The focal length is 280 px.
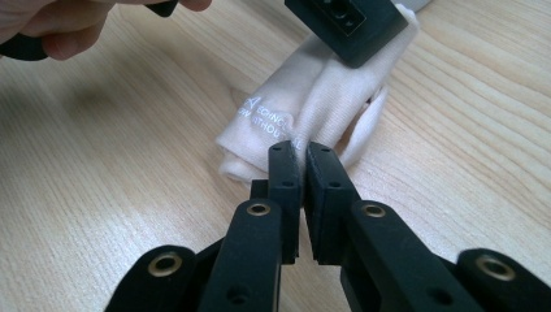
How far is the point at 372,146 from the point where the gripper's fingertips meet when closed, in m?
0.042

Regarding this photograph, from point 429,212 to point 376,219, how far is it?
65 millimetres

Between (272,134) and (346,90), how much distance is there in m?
0.028

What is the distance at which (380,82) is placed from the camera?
9.6 cm

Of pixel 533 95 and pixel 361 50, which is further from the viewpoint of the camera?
pixel 533 95

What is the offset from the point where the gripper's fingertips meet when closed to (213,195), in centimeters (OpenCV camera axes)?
(-3.5, 1.1, 1.0)

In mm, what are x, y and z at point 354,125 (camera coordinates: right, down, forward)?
(29, -11, 102)

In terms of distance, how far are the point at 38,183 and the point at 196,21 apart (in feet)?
0.410

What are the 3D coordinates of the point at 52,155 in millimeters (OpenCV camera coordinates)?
(-107, 0, 135)

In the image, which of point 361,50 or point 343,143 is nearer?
point 361,50

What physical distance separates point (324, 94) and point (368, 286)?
58 mm

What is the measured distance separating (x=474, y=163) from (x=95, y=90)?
0.194 metres

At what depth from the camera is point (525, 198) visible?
0.385 ft

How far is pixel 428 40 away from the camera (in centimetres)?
16.4

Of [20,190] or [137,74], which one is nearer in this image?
[20,190]

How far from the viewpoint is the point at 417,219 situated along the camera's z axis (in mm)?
115

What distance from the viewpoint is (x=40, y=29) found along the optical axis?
4.19 inches

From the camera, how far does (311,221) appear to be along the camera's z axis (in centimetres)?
8.1

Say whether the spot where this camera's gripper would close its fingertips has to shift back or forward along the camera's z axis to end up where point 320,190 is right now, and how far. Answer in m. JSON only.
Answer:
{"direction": "back", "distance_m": 0.040}

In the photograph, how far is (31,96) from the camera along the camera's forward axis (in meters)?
0.153

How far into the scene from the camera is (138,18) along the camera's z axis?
0.182 meters

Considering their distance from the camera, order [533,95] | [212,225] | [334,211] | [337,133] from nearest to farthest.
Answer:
[334,211] → [337,133] → [212,225] → [533,95]

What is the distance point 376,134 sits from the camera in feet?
0.441

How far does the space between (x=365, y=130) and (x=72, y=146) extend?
137mm

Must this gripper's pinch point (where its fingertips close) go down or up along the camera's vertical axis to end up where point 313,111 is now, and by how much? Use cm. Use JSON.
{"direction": "up", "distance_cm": 2.1}

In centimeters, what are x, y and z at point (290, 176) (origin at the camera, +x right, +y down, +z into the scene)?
(0.4, 0.6, 7.7)

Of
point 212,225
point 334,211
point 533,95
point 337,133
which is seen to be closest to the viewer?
point 334,211
